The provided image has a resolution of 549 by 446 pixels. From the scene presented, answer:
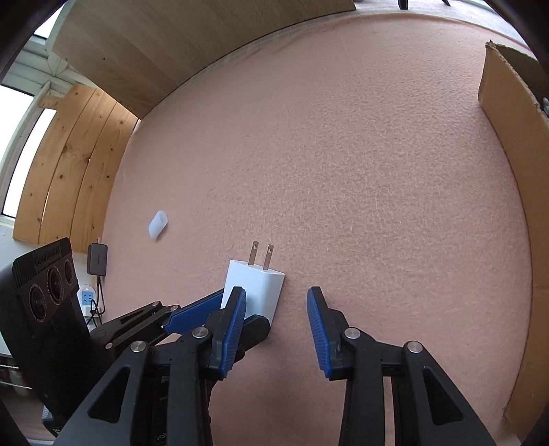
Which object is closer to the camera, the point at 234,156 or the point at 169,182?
the point at 234,156

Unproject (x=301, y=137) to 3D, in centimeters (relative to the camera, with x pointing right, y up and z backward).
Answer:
(2.1, 8.2, -15.7)

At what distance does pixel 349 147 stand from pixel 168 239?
0.203 meters

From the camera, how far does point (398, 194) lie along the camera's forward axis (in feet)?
0.375

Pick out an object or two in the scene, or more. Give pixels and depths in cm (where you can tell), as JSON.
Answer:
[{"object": "charger", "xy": [256, 285], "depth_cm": 12.6}, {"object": "socket", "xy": [88, 297]}, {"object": "black adapter", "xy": [97, 259], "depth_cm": 31.6}, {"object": "white cap", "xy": [158, 225], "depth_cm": 22.0}, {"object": "box", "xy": [508, 113]}]

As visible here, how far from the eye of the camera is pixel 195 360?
6.0 centimetres

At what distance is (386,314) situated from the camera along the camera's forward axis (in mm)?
106

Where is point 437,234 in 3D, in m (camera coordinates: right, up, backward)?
(0.096, 0.002, -0.099)

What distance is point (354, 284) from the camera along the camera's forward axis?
0.393 feet

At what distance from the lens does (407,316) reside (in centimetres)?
10.0

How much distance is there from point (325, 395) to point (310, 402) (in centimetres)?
1.4

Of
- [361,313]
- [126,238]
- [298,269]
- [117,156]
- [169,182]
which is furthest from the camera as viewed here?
[117,156]

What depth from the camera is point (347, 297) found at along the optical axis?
12.0 cm

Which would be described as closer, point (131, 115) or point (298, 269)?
point (298, 269)

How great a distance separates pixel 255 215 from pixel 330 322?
10.5cm

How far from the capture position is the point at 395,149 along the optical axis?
0.119 meters

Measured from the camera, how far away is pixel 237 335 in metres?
0.087

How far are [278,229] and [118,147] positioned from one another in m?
0.531
